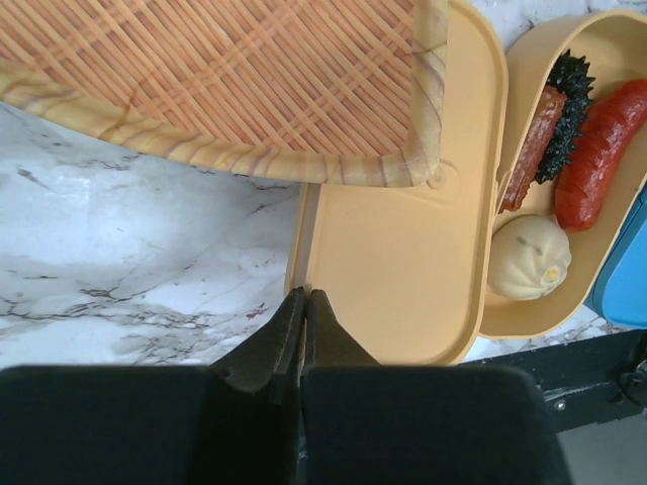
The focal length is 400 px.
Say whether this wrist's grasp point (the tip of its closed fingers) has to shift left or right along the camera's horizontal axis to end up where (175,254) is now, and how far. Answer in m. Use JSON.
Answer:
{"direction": "left", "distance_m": 0.077}

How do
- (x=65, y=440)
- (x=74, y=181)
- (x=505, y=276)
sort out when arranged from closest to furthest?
1. (x=65, y=440)
2. (x=74, y=181)
3. (x=505, y=276)

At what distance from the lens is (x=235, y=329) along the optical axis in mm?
250

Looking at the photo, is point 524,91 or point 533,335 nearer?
point 524,91

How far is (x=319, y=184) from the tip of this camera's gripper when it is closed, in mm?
43

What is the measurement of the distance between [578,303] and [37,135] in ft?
1.071

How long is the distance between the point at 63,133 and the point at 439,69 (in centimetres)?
16.6

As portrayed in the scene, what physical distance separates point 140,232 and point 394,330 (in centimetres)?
14.0

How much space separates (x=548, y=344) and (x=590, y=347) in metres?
0.056

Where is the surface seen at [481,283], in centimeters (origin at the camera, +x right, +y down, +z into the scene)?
(7.7, 1.8, 19.5)

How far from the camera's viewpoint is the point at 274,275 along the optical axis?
24.1 centimetres

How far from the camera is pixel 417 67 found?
15.1 cm

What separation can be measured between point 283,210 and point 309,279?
0.081 metres

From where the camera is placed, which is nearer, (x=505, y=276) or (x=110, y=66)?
(x=110, y=66)

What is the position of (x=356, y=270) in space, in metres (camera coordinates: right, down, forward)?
(0.012, 0.010, 0.166)

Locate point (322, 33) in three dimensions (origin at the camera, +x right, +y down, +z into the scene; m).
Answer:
(-0.002, -0.091, 0.168)

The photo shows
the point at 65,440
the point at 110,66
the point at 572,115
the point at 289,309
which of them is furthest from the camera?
the point at 572,115

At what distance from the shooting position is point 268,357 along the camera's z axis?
83mm

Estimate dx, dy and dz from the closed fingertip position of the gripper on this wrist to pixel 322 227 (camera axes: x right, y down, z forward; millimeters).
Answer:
(5, -26, 6)

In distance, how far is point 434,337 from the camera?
190mm

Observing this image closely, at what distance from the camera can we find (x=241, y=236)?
0.225m

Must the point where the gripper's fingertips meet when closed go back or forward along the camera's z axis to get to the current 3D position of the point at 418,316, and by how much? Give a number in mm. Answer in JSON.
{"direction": "forward", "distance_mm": 35}

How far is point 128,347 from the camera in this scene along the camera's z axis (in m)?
0.234

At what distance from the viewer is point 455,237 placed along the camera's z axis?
19.2cm

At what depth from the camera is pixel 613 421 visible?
438 millimetres

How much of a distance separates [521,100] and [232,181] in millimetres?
152
